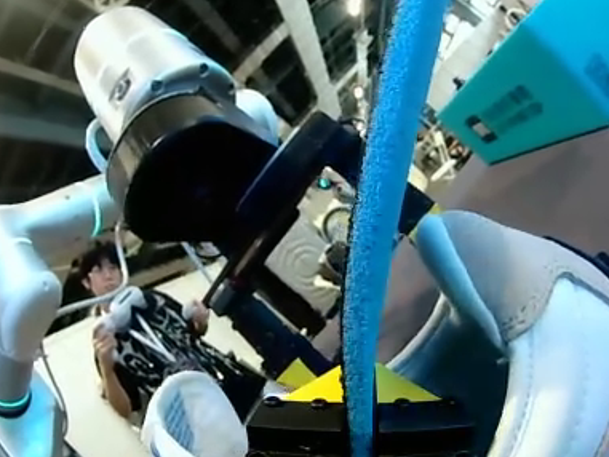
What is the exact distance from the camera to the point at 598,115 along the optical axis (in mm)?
229

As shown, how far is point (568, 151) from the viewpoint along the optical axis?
0.948ft

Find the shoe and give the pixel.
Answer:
[550,376]

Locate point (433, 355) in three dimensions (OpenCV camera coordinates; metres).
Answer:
(0.047, 0.048, 0.112)

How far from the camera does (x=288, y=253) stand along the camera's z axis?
327.0 cm

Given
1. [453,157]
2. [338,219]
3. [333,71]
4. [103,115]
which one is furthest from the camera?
[333,71]

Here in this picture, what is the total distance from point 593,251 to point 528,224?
12.2 cm

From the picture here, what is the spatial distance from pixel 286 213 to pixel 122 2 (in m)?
5.803

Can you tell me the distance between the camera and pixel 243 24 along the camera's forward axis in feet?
17.657

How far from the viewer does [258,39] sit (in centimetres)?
582.9

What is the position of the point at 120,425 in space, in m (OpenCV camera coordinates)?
(-1.788, 1.740, 2.375)

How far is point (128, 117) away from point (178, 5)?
586.1 cm

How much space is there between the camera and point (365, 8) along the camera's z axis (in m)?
5.999

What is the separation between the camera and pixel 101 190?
0.498 meters

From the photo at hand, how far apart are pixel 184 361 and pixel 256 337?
1.119m

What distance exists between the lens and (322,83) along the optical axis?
7.047 metres

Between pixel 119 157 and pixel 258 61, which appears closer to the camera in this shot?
pixel 119 157

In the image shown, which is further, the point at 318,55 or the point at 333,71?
the point at 333,71
